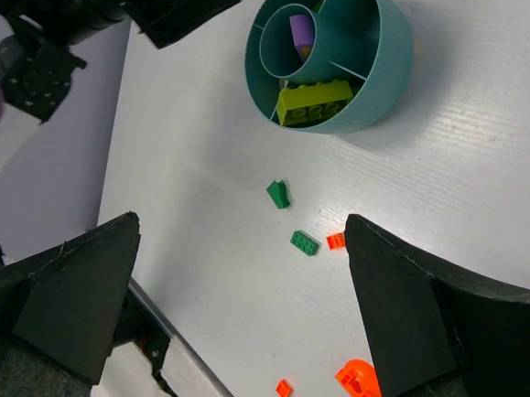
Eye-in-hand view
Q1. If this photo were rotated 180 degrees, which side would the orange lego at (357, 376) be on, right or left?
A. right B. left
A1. B

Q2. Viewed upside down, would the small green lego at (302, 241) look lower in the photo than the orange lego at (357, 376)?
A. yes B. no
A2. A

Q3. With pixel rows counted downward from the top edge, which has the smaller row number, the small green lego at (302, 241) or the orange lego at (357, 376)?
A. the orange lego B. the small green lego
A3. B

